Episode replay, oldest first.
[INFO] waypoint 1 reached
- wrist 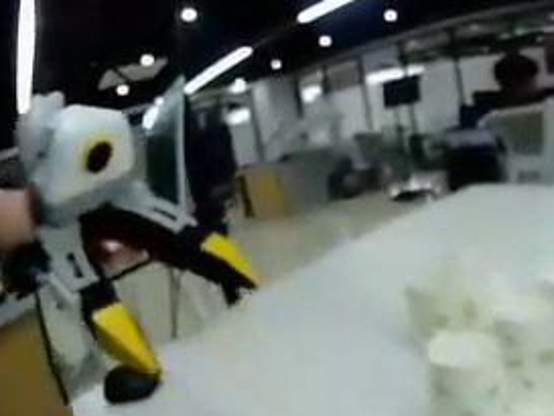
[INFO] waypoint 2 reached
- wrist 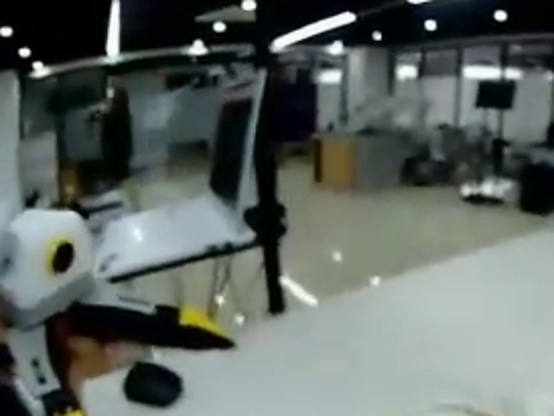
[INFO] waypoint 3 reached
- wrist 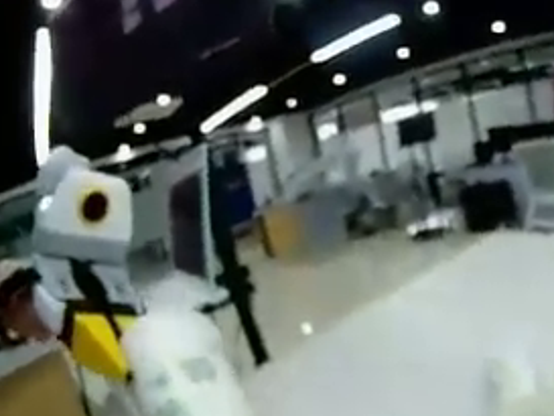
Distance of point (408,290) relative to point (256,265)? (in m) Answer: 5.09 m
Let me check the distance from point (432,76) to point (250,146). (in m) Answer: 2.59 m
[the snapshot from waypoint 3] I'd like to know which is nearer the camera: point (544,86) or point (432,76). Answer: point (544,86)
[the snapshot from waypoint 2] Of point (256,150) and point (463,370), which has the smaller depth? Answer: point (463,370)
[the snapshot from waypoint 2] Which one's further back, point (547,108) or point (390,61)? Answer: point (390,61)
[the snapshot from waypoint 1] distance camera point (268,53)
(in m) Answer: 5.84 m
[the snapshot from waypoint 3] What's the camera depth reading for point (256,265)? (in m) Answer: 5.93 m
